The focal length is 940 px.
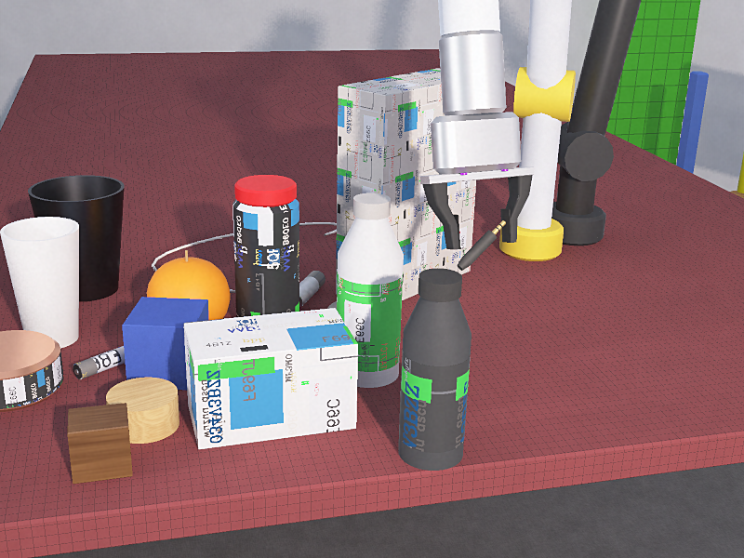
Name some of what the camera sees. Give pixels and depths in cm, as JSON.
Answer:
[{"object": "jar", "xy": [266, 245], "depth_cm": 84.4}, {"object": "block", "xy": [160, 338], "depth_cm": 76.3}]

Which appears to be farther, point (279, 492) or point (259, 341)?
point (259, 341)

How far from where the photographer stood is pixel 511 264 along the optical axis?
1068mm

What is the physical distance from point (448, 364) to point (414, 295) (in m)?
0.331

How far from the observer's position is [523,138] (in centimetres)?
105.4

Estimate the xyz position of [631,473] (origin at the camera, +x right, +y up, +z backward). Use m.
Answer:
(0.201, -0.150, -0.728)

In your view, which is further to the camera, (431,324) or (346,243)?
(346,243)

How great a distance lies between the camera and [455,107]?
66.0 cm

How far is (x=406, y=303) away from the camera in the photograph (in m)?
0.959

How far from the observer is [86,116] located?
1702 millimetres

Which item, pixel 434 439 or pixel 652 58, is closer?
pixel 434 439

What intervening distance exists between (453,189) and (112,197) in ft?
1.121

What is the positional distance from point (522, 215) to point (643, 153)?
0.565 meters

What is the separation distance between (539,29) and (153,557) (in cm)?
122.6

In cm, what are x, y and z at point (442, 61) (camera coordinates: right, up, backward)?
(5.0, 15.3, -66.5)

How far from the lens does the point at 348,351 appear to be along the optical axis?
0.703m

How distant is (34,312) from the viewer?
2.707 feet

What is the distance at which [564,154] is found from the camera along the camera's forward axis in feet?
3.579
